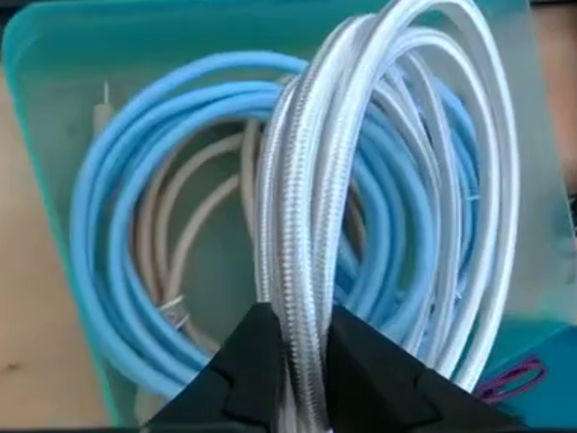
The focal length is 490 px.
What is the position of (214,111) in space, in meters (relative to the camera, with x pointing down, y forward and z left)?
(-0.040, 0.188, 0.029)

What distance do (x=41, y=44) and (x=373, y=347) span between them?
0.15m

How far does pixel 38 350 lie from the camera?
19.4 cm

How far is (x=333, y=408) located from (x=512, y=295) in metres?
0.24

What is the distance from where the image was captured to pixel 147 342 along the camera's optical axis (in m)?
0.18

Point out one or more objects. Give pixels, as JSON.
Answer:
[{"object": "pale teal bin", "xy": [37, 52]}, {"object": "coiled white braided USB cable", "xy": [400, 141]}]

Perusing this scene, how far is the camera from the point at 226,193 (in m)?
0.21

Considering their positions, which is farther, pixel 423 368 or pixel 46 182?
pixel 46 182

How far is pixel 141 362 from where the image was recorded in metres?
0.17

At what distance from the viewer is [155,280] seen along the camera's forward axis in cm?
20.0

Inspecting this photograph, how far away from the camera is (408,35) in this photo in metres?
0.13

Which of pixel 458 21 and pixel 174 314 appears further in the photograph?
pixel 174 314

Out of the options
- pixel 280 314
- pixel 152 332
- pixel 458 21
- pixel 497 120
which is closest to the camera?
pixel 280 314

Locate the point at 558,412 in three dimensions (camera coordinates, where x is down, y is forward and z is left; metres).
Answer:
(0.119, 0.303, -0.163)

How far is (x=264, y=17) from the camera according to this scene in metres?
0.20

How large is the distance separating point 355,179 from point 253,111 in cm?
4.9

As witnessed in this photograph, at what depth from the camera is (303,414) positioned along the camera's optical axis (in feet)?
0.31

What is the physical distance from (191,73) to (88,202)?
6.1cm
